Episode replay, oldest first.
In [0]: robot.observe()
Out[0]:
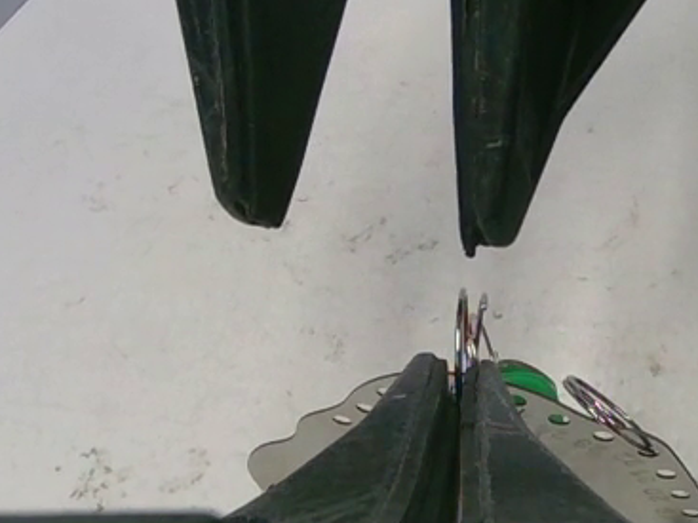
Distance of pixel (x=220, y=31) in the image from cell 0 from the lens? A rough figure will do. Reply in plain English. Roughly 14cm.
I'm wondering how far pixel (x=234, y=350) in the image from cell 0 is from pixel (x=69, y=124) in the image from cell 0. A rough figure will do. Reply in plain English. About 29cm apart.
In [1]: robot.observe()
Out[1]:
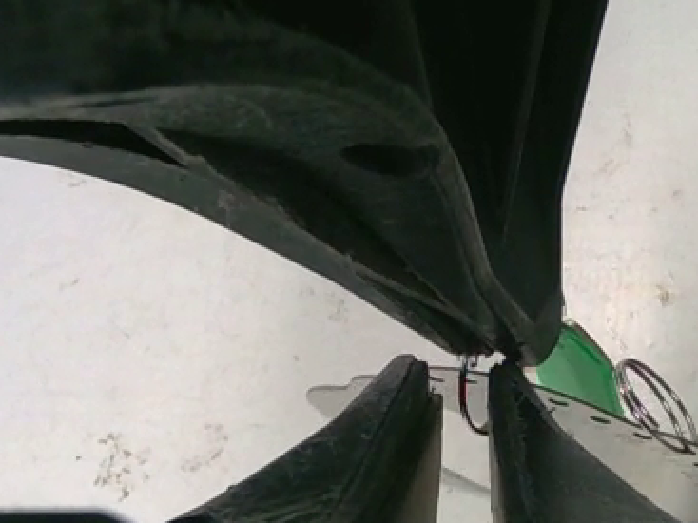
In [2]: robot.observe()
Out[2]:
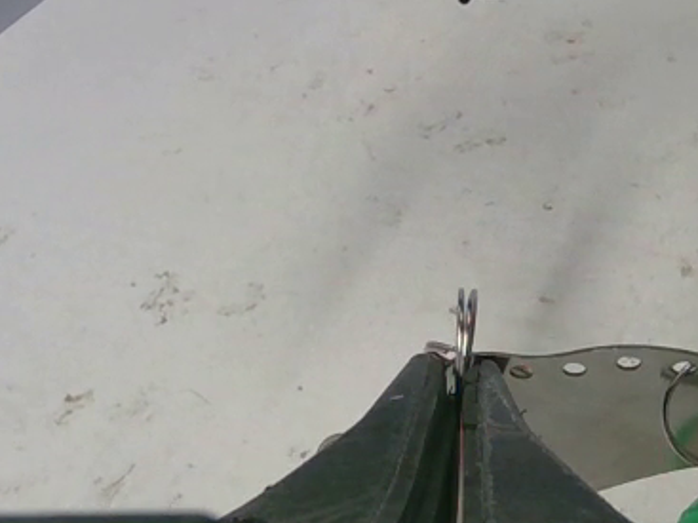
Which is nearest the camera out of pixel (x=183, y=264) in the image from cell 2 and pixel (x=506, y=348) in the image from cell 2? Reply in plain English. Pixel (x=506, y=348) in the image from cell 2 sits closer.
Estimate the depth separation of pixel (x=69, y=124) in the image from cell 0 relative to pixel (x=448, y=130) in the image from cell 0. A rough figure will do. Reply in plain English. It's 14cm deeper.
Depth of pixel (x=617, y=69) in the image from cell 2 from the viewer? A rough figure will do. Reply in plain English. It's 47cm away.
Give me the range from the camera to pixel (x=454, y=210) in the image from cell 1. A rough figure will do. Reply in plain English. Approximately 9cm.
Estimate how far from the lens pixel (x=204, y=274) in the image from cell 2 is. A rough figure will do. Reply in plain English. Roughly 45cm.
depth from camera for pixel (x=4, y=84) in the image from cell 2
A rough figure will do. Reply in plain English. Somewhere near 67cm.
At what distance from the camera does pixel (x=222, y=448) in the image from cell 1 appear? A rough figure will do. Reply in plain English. About 39cm from the camera.
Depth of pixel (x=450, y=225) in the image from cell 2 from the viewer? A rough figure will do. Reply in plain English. Approximately 42cm.
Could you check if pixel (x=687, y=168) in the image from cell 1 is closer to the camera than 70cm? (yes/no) yes
